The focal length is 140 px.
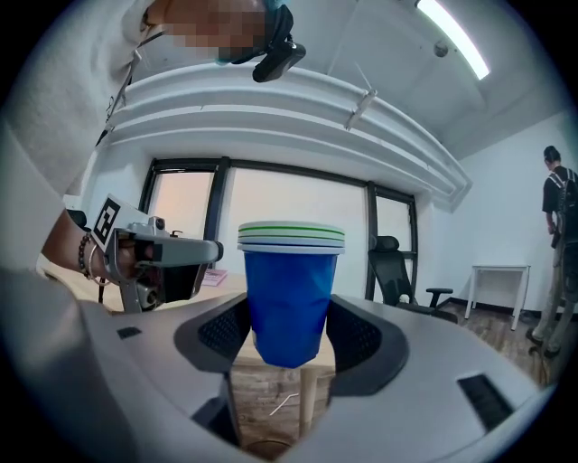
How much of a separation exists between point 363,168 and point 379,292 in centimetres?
143.1

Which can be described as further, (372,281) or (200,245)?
(372,281)

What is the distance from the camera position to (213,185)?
115.7cm

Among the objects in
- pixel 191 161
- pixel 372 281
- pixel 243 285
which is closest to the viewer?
pixel 243 285

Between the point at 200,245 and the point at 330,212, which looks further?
the point at 330,212

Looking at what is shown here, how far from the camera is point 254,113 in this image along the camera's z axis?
0.925 metres

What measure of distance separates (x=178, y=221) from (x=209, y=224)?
41.7cm

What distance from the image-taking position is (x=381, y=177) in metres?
1.362

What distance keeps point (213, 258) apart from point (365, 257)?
1.639 metres

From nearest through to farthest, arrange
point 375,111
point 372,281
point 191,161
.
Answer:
point 375,111 → point 191,161 → point 372,281

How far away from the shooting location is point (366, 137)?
1081 mm

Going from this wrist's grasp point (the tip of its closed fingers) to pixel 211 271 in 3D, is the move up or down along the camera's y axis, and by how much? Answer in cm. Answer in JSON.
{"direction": "down", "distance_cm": 21.8}

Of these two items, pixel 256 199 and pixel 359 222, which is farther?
pixel 359 222

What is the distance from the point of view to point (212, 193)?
3.740ft

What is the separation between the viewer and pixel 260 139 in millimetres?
1027

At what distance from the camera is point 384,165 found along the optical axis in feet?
4.103

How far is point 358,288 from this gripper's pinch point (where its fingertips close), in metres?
1.638

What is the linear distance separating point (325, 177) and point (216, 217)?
1182 mm

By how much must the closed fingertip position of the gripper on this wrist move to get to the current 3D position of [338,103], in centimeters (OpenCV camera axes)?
(37.1, -98.7, 68.0)

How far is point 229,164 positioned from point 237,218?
22.08 inches

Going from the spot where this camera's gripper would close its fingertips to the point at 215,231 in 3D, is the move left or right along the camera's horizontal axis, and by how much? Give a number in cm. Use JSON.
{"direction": "left", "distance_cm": 65.2}

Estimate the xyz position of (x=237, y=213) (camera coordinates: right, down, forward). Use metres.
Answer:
(-0.501, -0.124, 1.252)

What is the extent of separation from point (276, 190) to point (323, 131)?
2.391 feet

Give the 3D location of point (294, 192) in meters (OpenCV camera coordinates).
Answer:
(0.048, -0.358, 1.377)

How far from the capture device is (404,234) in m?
1.587

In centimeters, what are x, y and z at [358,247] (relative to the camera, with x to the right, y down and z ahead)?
(76.7, 23.3, 143.4)

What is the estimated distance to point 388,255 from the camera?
1060 mm
